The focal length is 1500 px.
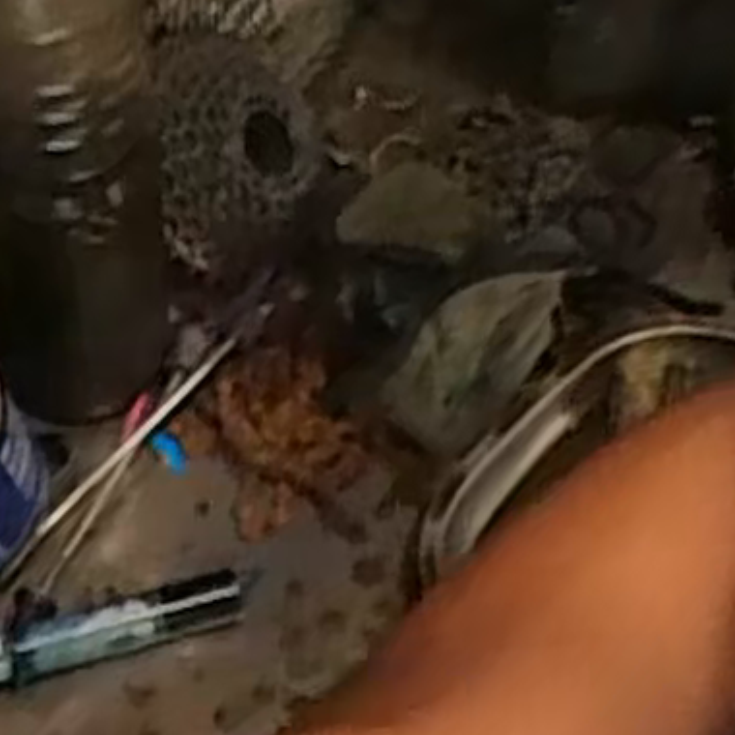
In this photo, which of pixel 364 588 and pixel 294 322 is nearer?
pixel 364 588

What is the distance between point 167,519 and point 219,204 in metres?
0.151

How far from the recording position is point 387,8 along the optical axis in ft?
2.754

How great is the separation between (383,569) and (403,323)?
0.109m

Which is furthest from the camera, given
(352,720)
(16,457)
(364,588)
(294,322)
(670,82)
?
(670,82)

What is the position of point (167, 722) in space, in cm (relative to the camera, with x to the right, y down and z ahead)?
(-8.0, 14.1, 60.1)

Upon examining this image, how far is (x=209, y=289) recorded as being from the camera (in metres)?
0.717

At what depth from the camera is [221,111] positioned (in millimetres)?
701

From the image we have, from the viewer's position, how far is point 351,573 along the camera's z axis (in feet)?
2.121

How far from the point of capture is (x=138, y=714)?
0.604 meters

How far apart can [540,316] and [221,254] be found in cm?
15.3

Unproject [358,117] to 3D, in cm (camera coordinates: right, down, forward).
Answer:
(-0.5, -13.8, 82.2)

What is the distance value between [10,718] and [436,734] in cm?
28.1

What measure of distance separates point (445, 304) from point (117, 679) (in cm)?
21.7

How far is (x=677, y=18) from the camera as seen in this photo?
78.3cm

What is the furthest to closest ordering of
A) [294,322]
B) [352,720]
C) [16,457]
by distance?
[294,322], [16,457], [352,720]

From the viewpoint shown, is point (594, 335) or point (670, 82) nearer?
point (594, 335)

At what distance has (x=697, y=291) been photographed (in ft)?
2.362

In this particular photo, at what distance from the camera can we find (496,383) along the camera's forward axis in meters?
0.688

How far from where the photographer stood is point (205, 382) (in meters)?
0.681

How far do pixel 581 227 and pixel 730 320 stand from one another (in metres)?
0.106

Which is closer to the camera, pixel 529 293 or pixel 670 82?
pixel 529 293

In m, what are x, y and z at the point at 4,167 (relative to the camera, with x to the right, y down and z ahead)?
(-0.160, -0.088, 0.651)
